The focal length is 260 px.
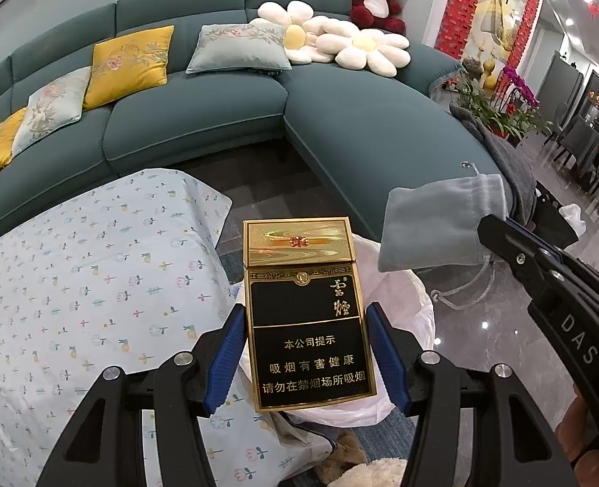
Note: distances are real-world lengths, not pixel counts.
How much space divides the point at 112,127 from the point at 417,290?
1001mm

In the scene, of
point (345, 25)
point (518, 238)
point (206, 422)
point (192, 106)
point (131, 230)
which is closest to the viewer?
point (518, 238)

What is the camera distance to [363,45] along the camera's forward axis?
3.457 ft

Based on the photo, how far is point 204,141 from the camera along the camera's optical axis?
2.748ft

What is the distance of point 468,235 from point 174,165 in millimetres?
1217

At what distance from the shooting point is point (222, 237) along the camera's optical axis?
0.909 m

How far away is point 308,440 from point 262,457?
7.9 cm

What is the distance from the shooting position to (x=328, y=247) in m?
0.129

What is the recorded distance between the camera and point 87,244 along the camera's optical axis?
1.104 feet

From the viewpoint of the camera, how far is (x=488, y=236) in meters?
0.117

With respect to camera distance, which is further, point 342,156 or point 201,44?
point 201,44

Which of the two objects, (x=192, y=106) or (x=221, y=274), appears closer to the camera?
(x=221, y=274)

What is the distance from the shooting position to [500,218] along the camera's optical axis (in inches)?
4.58

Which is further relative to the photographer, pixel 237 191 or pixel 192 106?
pixel 237 191

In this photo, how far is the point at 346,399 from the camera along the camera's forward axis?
0.103 m

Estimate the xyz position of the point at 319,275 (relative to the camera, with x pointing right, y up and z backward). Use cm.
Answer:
(1.0, -1.5, -12.4)

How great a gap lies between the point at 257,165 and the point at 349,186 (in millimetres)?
641

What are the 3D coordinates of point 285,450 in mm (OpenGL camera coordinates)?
(-16, -225, -218)

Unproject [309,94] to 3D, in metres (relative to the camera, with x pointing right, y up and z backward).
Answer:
(0.034, 0.525, -0.819)

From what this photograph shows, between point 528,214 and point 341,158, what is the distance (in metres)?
0.734

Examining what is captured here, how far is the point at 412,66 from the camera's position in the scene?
40.91 inches

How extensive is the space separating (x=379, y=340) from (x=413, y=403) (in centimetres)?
3.7

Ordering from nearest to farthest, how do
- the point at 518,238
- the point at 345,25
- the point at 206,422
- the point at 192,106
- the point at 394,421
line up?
1. the point at 518,238
2. the point at 206,422
3. the point at 394,421
4. the point at 192,106
5. the point at 345,25
